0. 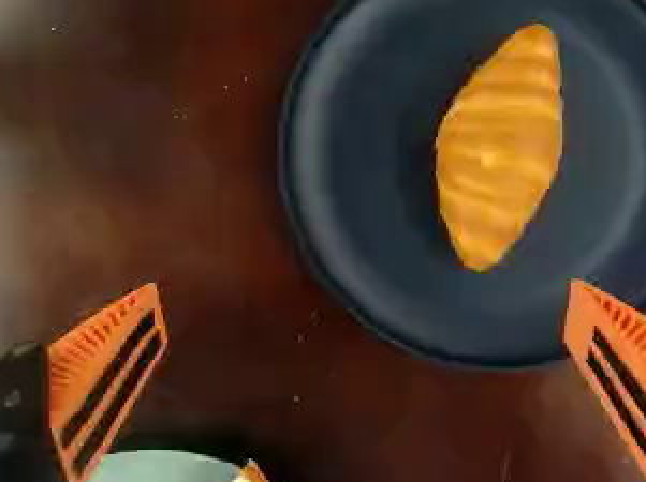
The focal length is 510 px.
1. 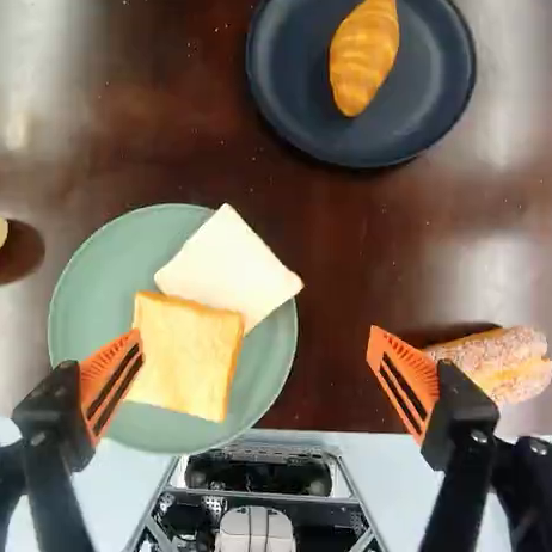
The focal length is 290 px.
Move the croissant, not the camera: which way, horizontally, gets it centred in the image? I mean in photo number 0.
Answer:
left
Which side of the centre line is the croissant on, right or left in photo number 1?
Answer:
right
